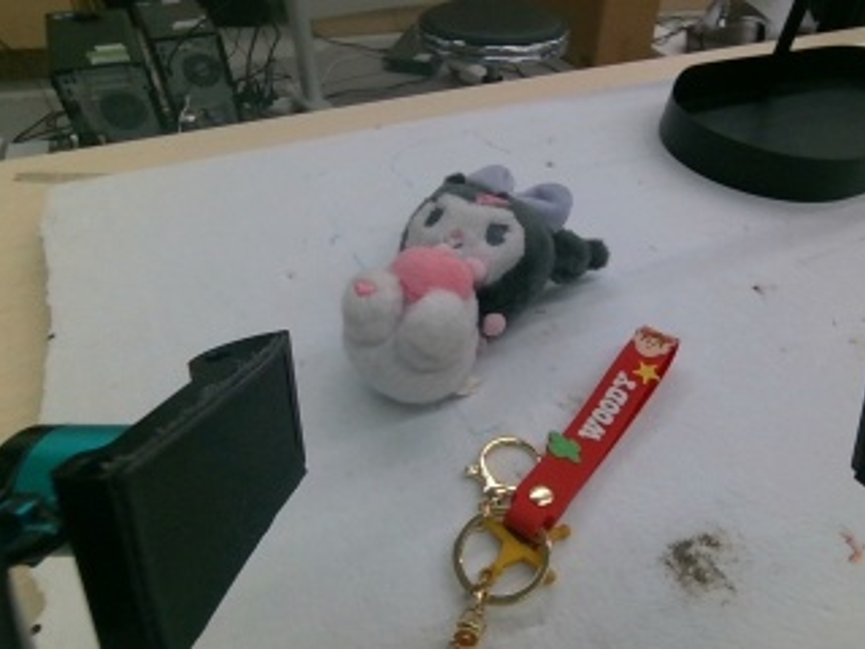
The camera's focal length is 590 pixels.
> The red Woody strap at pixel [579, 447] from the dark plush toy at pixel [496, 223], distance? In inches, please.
3.6 inches
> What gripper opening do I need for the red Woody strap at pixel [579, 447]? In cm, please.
1.6 centimetres
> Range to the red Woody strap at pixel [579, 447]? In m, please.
0.208 metres
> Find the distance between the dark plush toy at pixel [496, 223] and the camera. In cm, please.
23.3 centimetres
